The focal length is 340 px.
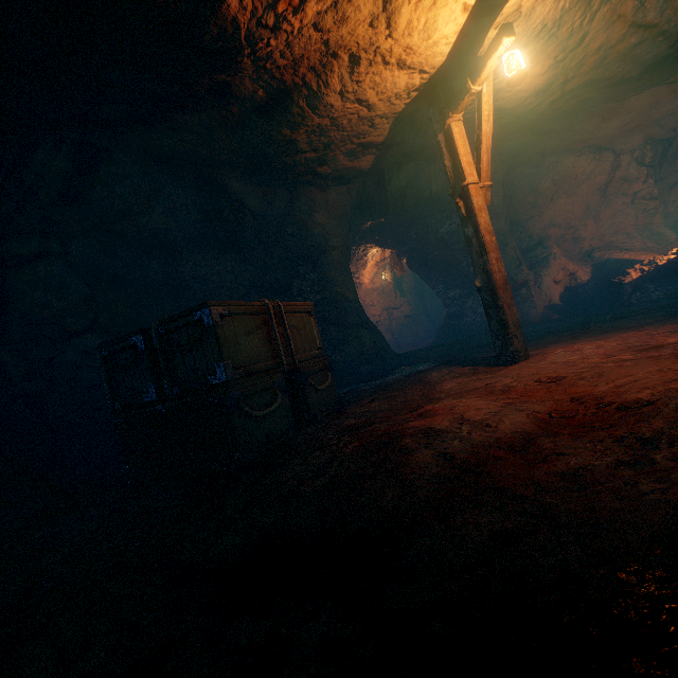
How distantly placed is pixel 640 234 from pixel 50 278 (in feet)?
58.4

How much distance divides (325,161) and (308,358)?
15.1 feet

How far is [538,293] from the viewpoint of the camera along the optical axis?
37.8 ft

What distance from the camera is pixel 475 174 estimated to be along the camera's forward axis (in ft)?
17.5

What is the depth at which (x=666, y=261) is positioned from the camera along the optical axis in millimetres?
9930

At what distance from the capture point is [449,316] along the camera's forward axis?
13.8m

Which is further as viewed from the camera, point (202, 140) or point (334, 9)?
point (202, 140)

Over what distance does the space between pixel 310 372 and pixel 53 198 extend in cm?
508

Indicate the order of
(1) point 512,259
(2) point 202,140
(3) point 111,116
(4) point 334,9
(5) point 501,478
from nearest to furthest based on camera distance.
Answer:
(5) point 501,478 < (4) point 334,9 < (3) point 111,116 < (2) point 202,140 < (1) point 512,259

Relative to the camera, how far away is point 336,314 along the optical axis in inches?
346

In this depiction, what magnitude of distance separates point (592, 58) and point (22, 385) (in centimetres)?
1108

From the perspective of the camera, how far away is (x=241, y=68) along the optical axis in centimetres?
422

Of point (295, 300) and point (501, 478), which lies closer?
point (501, 478)

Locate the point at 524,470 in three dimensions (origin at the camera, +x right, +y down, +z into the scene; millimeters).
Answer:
(1063, 754, 1938)

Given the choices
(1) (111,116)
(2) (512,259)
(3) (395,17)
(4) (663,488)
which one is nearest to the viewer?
(4) (663,488)

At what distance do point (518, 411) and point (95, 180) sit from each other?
7.17m

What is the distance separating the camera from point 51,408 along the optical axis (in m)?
5.41

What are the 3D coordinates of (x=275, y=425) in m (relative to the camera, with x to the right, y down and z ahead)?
(-0.73, 0.99, 3.91)

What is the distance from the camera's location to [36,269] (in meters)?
5.61

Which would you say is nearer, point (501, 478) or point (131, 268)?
point (501, 478)

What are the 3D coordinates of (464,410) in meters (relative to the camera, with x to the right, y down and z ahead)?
(1.09, 0.62, 2.94)

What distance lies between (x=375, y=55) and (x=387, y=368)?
618cm

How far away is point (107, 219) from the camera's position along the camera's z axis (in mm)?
6270
